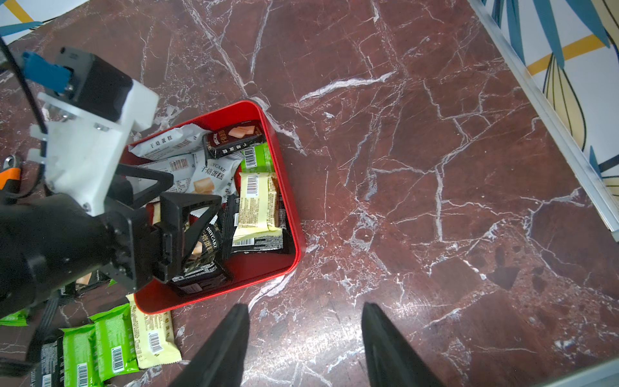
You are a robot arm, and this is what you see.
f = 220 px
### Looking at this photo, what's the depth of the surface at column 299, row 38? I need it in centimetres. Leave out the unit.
31.5

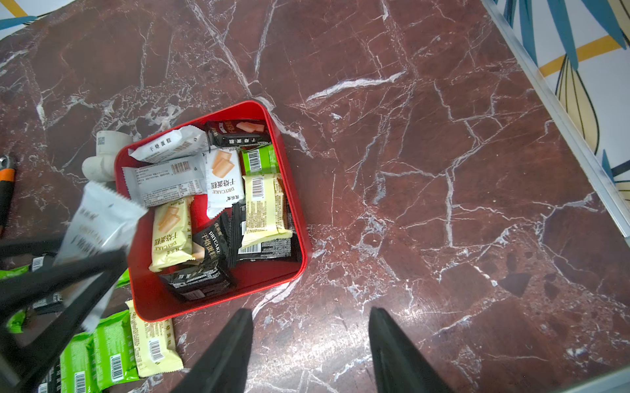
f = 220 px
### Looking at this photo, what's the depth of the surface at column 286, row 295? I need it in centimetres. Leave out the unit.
26.7

